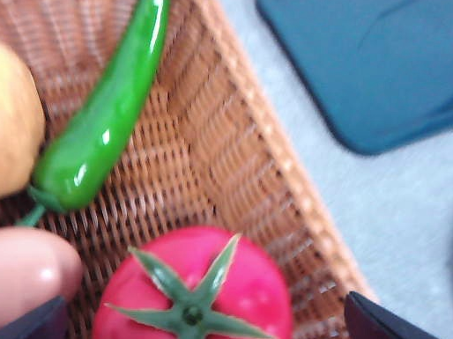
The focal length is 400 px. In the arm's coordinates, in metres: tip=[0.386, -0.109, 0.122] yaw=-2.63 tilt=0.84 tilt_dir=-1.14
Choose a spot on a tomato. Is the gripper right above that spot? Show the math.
Tomato: at (193, 328)
Spot straight below the gripper: (206, 316)
Gap right in the image ≈ -0.005 m
Gap up in the image ≈ -0.004 m
Image right, in the arm's axes = (cos(yaw), sin(yaw)) = (cos(-2.63), sin(-2.63)) = (-0.872, -0.490)
Image up, in the arm's axes = (-sin(yaw), cos(yaw)) = (0.490, -0.872)
Move = gap right * image right + gap up * image up = -0.005 * (-0.872, -0.490) + (-0.004) * (0.490, -0.872) = (0.002, 0.006) m
Target = tip + move = (0.386, -0.109) + (0.002, 0.006) = (0.388, -0.103) m
Distance to move = sqrt(0.002^2 + 0.006^2) = 0.006 m
Lined up (within 0.02 m)? 0.006 < 0.02, so yes
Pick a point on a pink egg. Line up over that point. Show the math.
Pink egg: at (3, 274)
Spot straight below the gripper: (206, 316)
Gap right in the image ≈ -0.081 m
Gap up in the image ≈ 0.023 m
Image right, in the arm's axes = (cos(yaw), sin(yaw)) = (cos(-2.63), sin(-2.63)) = (-0.872, -0.490)
Image up, in the arm's axes = (-sin(yaw), cos(yaw)) = (0.490, -0.872)
Move = gap right * image right + gap up * image up = -0.081 * (-0.872, -0.490) + 0.023 * (0.490, -0.872) = (0.082, 0.020) m
Target = tip + move = (0.386, -0.109) + (0.082, 0.020) = (0.468, -0.089) m
Distance to move = sqrt(0.082^2 + 0.020^2) = 0.084 m
Lined up before moving (within 0.02 m)? 0.084 >= 0.02, so no
